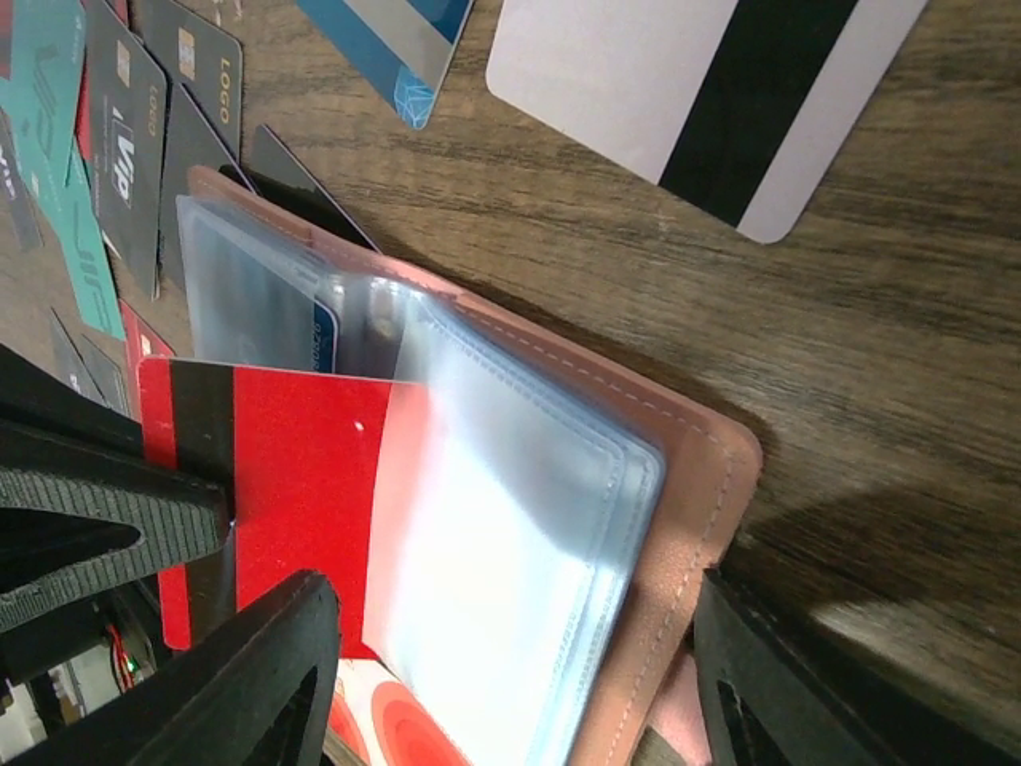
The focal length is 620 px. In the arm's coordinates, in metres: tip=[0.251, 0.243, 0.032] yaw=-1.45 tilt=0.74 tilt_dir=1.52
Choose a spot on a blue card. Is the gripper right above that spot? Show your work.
Blue card: pixel (399, 40)
Going straight down, the gripper lands at: (566, 572)
Offset right in the picture ≈ -0.043 m
Offset up in the picture ≈ 0.085 m
Picture right, in the arm's axes = (cos(yaw), sin(yaw)) = (cos(-1.45), sin(-1.45)) = (0.121, -0.993)
Picture up, in the arm's axes = (-sin(yaw), cos(yaw)) = (0.993, 0.121)
Move = offset right × picture right + offset up × picture up = -0.043 × (0.121, -0.993) + 0.085 × (0.993, 0.121) = (0.079, 0.053) m
Target = tip + move = (0.251, 0.243) + (0.079, 0.053) = (0.330, 0.296) m
Length of the move = √(0.079² + 0.053²) = 0.095 m
Lined up (within 0.02 m)? 0.095 ≥ 0.02, so no
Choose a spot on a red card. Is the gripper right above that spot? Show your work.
Red card: pixel (299, 434)
Going straight down, the gripper lands at: (566, 572)
Offset right in the picture ≈ -0.056 m
Offset up in the picture ≈ 0.014 m
Picture right, in the arm's axes = (cos(yaw), sin(yaw)) = (cos(-1.45), sin(-1.45)) = (0.121, -0.993)
Picture up, in the arm's axes = (-sin(yaw), cos(yaw)) = (0.993, 0.121)
Move = offset right × picture right + offset up × picture up = -0.056 × (0.121, -0.993) + 0.014 × (0.993, 0.121) = (0.007, 0.057) m
Target = tip + move = (0.251, 0.243) + (0.007, 0.057) = (0.258, 0.300) m
Length of the move = √(0.007² + 0.057²) = 0.057 m
Lined up (within 0.02 m)? 0.057 ≥ 0.02, so no
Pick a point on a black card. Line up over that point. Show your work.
Black card: pixel (125, 78)
Going straight down, the gripper lands at: (566, 572)
Offset right in the picture ≈ -0.174 m
Offset up in the picture ≈ 0.091 m
Picture right, in the arm's axes = (cos(yaw), sin(yaw)) = (cos(-1.45), sin(-1.45)) = (0.121, -0.993)
Picture up, in the arm's axes = (-sin(yaw), cos(yaw)) = (0.993, 0.121)
Move = offset right × picture right + offset up × picture up = -0.174 × (0.121, -0.993) + 0.091 × (0.993, 0.121) = (0.069, 0.184) m
Target = tip + move = (0.251, 0.243) + (0.069, 0.184) = (0.320, 0.427) m
Length of the move = √(0.069² + 0.184²) = 0.197 m
Lined up before moving (within 0.02 m)? 0.197 ≥ 0.02, so no
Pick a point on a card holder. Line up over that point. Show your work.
Card holder: pixel (707, 455)
Going straight down, the gripper lands at: (566, 572)
Offset right in the picture ≈ 0.019 m
Offset up in the picture ≈ 0.026 m
Picture right, in the arm's axes = (cos(yaw), sin(yaw)) = (cos(-1.45), sin(-1.45)) = (0.121, -0.993)
Picture up, in the arm's axes = (-sin(yaw), cos(yaw)) = (0.993, 0.121)
Move = offset right × picture right + offset up × picture up = 0.019 × (0.121, -0.993) + 0.026 × (0.993, 0.121) = (0.028, -0.016) m
Target = tip + move = (0.251, 0.243) + (0.028, -0.016) = (0.279, 0.227) m
Length of the move = √(0.028² + (-0.016)²) = 0.032 m
Lined up before moving (within 0.02 m)? 0.032 ≥ 0.02, so no
